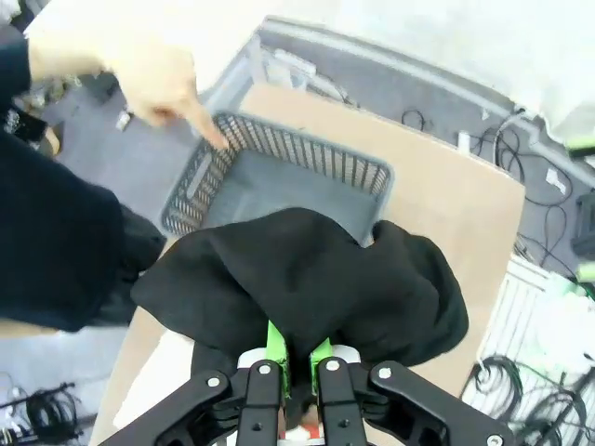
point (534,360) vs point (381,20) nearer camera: Point (534,360).
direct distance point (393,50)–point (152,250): 1.56 meters.
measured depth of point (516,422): 0.55 meters.
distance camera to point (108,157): 1.75 meters.
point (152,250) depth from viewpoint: 0.88 meters.
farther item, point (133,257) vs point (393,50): Point (393,50).
